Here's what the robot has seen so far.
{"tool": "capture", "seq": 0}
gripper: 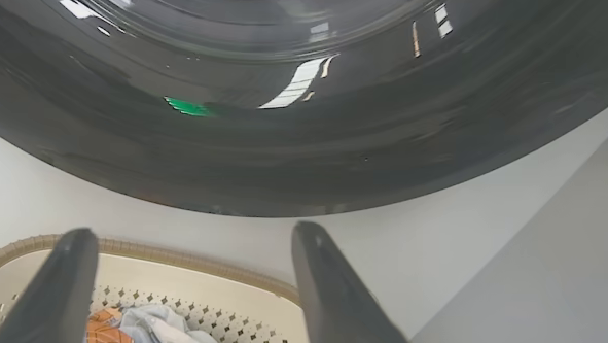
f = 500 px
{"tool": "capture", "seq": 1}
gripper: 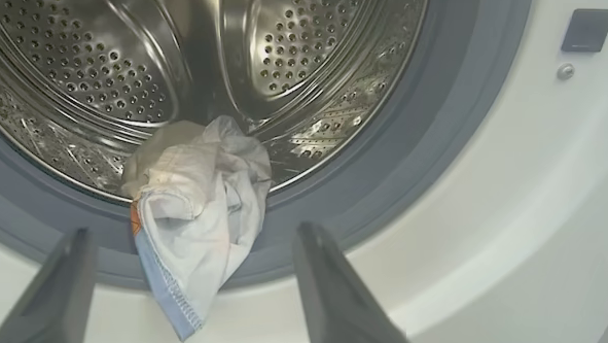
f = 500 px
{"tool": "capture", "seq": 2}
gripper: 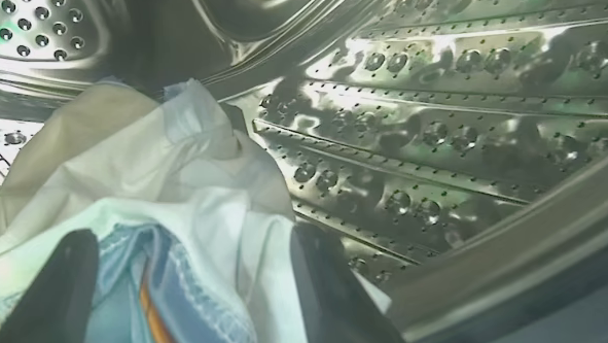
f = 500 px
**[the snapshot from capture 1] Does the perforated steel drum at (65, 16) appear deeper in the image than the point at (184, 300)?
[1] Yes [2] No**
1

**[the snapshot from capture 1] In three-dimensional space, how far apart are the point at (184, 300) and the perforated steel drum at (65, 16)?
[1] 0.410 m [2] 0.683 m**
1

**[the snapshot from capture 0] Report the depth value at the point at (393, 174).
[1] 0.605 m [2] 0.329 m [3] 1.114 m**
2

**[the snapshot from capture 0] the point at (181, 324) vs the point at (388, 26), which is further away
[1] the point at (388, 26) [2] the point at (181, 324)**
2

